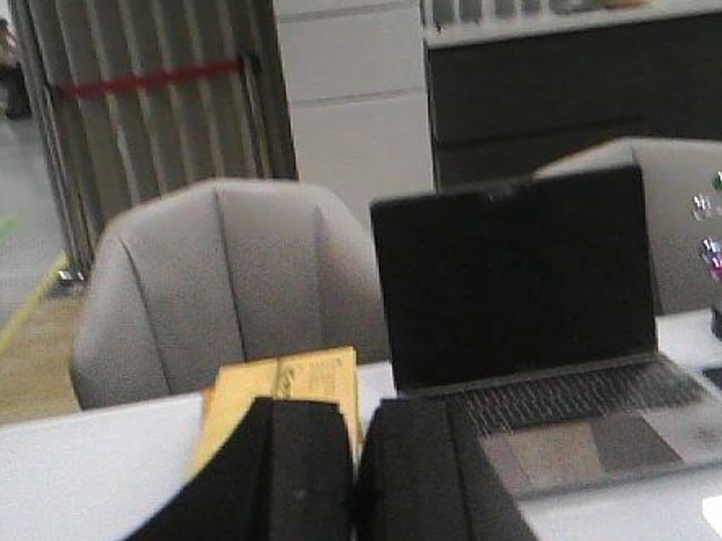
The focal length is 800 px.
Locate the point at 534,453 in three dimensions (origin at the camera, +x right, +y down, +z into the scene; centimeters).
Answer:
(15.8, 16.6, 72.9)

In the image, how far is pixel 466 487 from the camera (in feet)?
0.308

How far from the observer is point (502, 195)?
2.785 feet

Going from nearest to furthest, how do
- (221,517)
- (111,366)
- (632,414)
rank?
(221,517) < (632,414) < (111,366)

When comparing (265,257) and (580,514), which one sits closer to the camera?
(580,514)

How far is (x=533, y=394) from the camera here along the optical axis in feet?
2.721

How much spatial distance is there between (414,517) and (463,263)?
774mm

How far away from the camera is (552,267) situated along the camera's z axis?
2.840 feet

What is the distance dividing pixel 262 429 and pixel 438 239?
0.749 m

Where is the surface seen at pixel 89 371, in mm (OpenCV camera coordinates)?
(-358, 133, 1057)

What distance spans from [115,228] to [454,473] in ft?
3.768

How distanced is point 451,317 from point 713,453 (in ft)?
0.933

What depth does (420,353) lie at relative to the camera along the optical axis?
864 mm

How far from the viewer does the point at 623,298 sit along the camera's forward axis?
2.888ft

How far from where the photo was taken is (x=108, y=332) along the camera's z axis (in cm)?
108.9

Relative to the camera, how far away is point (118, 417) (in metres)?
0.903

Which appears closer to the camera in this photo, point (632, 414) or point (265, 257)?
point (632, 414)

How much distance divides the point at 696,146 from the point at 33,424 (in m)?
0.972

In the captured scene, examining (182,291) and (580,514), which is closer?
(580,514)

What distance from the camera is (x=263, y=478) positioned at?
95mm

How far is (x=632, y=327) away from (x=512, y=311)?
0.454 feet

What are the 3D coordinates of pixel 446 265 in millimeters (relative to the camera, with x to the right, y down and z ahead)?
(91, -5, 852)

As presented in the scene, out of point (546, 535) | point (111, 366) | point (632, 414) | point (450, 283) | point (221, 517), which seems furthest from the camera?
point (111, 366)
